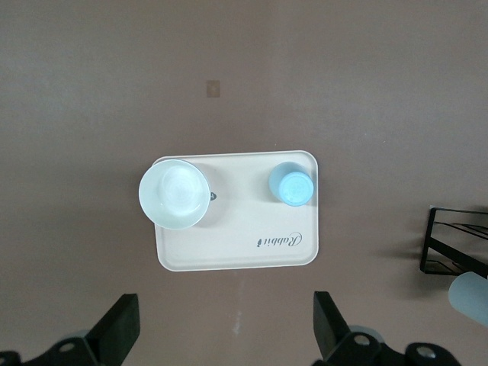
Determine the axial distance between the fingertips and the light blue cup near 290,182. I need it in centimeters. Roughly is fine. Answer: ~29cm
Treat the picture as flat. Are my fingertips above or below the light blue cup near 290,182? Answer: below
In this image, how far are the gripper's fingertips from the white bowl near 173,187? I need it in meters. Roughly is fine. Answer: ~0.39m
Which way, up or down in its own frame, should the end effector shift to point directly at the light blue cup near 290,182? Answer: up
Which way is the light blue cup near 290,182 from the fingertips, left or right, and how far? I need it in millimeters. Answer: 77mm right
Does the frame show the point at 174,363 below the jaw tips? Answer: yes
